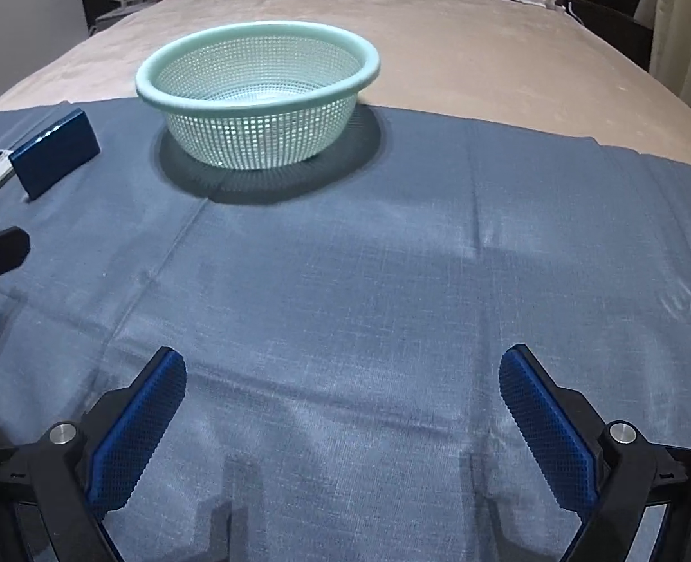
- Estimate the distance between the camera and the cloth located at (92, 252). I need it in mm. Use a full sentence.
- From where the picture was taken, the cloth located at (92, 252) is about 242 millimeters away.
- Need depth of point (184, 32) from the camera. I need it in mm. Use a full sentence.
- Seen from the camera, point (184, 32) lies at a depth of 642 millimeters.
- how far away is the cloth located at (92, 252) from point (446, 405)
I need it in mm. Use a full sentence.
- Measured in 3D, the distance from point (446, 405) to the cloth located at (92, 252) is 250 millimeters.
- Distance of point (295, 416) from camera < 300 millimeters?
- Yes.
